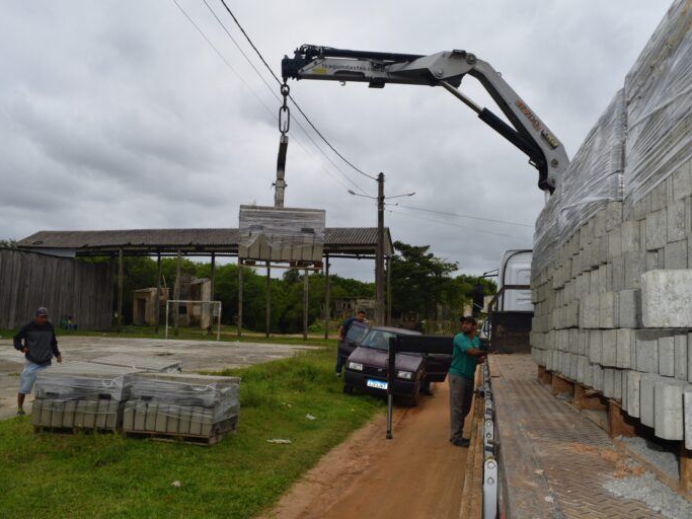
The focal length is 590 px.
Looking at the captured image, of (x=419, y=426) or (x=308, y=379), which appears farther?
(x=308, y=379)

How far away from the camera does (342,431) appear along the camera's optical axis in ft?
29.7

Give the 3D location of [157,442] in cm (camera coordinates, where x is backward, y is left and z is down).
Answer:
(-685, 219, 212)

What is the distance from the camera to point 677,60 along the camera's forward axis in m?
3.42

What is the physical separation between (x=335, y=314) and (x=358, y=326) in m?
42.7

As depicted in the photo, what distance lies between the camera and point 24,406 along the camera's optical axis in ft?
29.9

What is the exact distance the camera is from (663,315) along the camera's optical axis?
2.20 meters

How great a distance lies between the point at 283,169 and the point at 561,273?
5.47 metres

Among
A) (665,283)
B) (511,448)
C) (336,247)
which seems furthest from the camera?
(336,247)

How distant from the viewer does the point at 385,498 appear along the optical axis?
623 centimetres

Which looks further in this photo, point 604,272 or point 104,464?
point 104,464

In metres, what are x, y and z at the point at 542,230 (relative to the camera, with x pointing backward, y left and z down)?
(-8.35, -2.81, -0.41)

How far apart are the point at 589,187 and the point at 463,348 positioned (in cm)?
365

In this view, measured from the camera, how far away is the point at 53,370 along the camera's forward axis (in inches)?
283

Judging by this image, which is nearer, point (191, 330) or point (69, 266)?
point (69, 266)

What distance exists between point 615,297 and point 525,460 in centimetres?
122

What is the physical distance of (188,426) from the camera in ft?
22.5

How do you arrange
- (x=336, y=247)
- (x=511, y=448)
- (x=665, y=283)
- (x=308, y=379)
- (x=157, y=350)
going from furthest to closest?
(x=336, y=247) → (x=157, y=350) → (x=308, y=379) → (x=511, y=448) → (x=665, y=283)

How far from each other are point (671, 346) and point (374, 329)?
1025cm

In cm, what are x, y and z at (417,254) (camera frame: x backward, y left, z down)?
(-3685, -453, -29)

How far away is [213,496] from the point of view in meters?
5.52

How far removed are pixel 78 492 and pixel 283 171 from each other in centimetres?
621

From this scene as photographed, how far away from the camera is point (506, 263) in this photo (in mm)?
13967
